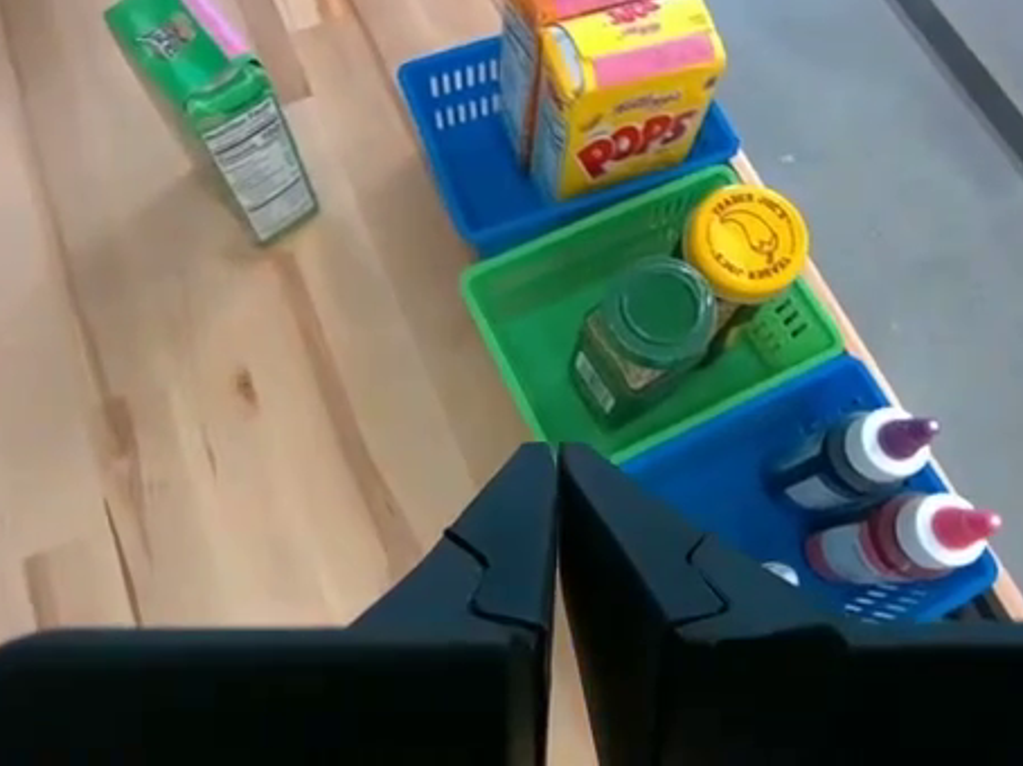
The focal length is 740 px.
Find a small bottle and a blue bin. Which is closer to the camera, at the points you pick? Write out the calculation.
Small bottle: at (920, 537), depth ≈ 27.2 cm
Blue bin: at (481, 176), depth ≈ 43.4 cm
Depths: 27.2 < 43.4
Closer to the camera: small bottle
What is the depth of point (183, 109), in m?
0.306
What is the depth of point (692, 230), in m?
0.299
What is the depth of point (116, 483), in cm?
37.0
